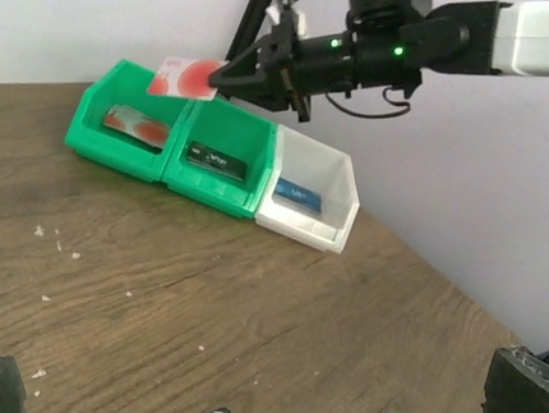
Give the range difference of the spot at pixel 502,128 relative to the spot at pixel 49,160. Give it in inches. 6.0 inches
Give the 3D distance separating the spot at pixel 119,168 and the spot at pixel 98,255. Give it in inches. 5.6 inches
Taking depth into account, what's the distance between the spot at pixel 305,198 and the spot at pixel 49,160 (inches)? 14.1 inches
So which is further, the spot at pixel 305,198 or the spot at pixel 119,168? The spot at pixel 305,198
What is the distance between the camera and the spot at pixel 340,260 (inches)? 26.5 inches
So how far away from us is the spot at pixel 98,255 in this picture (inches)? 19.3 inches
